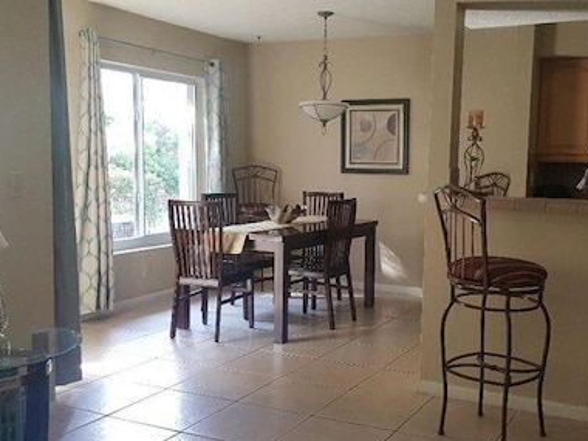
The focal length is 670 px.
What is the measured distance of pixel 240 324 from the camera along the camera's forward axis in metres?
5.28

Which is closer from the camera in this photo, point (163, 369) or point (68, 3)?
point (163, 369)

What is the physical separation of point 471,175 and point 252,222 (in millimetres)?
2027

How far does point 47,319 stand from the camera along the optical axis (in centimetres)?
363

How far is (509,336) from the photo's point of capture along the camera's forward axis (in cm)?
300

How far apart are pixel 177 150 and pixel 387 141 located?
6.65ft

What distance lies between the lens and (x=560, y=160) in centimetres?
540

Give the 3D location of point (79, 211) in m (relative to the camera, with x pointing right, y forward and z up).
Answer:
(-1.61, 5.30, 0.07)

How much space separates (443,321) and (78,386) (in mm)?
2081

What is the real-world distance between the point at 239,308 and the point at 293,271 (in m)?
0.76

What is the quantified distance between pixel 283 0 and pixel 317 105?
2.77 feet

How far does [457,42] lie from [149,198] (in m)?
3.58

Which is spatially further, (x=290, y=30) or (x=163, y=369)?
(x=290, y=30)

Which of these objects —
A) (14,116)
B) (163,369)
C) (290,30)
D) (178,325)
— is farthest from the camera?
(290,30)

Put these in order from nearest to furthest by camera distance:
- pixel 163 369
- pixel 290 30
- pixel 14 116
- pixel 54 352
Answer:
1. pixel 54 352
2. pixel 14 116
3. pixel 163 369
4. pixel 290 30

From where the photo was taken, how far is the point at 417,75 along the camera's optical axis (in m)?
6.19

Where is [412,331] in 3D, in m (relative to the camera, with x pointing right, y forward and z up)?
(0.90, 4.99, -0.85)

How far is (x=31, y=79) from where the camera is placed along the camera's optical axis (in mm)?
3492

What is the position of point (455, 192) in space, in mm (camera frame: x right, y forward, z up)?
(743, 3015, 128)

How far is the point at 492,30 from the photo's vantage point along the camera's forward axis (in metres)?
5.38

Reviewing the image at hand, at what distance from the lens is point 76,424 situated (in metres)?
3.35

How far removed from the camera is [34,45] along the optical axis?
3495mm

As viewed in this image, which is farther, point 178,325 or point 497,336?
point 178,325
